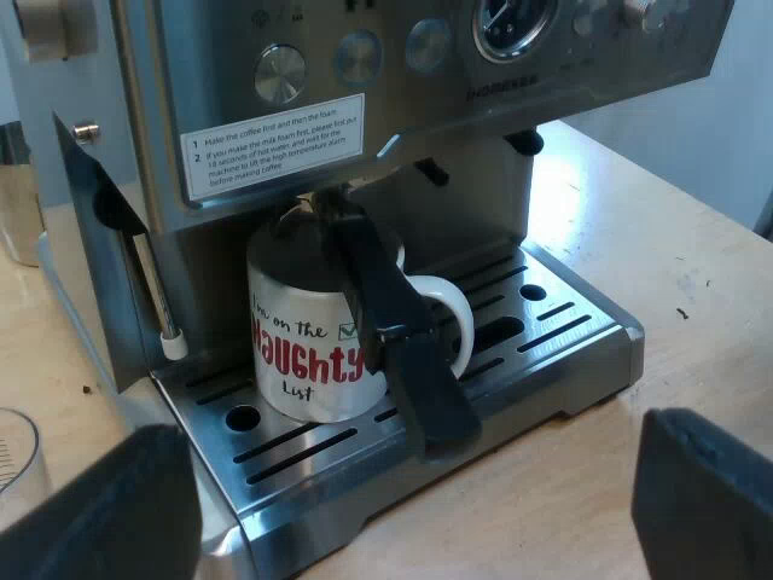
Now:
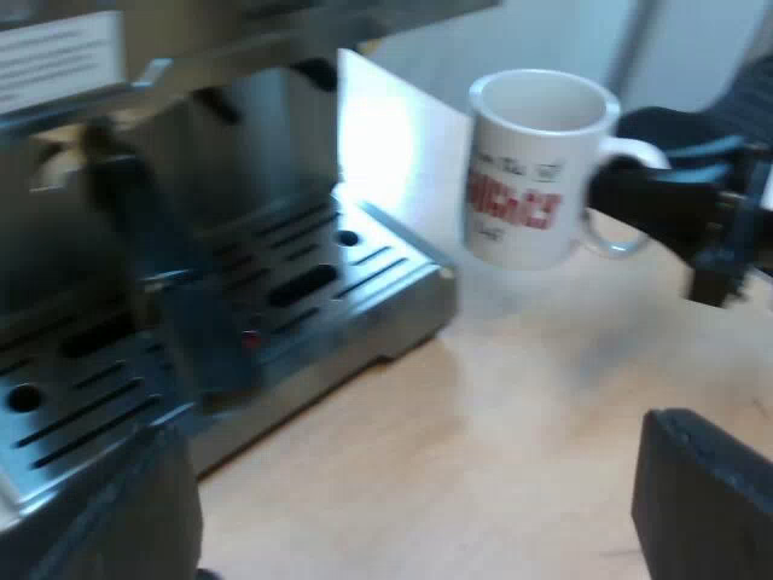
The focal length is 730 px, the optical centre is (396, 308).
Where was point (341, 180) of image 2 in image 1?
[526, 235]
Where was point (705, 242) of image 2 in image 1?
out of view
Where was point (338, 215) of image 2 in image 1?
[524, 269]
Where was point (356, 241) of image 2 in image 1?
[541, 295]
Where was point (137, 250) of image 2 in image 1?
[366, 302]
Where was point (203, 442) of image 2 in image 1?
[390, 479]
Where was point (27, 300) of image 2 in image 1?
[246, 333]
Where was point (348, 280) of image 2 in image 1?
[532, 334]
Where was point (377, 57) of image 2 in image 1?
hidden
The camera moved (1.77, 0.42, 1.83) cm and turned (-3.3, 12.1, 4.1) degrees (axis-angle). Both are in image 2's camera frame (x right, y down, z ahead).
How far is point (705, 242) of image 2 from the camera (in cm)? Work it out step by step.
Match in image 1: out of view, so can't triangulate
Depth by eye: about 35.0 cm
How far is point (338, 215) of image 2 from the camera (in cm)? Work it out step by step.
Match in image 1: (524, 269)
Lens distortion: small
Without the rotation = (524, 269) rotated by (3.3, -12.1, -4.1) degrees = (364, 224)
Disparity in x = 364 - 338 = 26 px
Pixels from centre = 364 - 396 = -32 px
Depth = (focal length * move right - pixels from centre * move ahead) / disparity = (730 * 1.77 - (-32) * 1.83) / 26 = (1292.1 - (-58.56)) / 26 = 1350.66 / 26 = 51.9 cm
